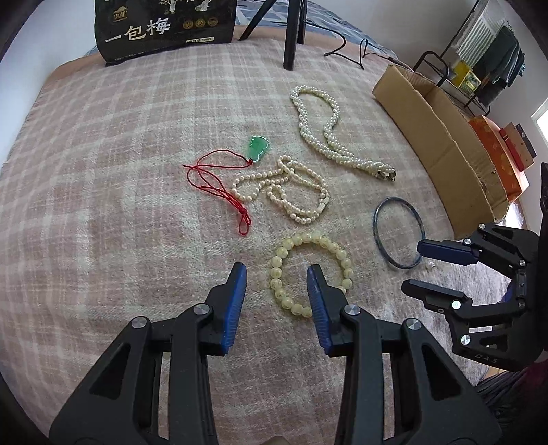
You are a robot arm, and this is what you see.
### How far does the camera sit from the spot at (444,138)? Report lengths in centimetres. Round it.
17

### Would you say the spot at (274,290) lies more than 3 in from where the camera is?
Yes.

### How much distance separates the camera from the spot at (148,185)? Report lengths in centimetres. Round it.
14

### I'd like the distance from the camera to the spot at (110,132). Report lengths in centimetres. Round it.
15

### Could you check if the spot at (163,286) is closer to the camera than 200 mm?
Yes.

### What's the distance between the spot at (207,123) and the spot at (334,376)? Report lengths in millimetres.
233

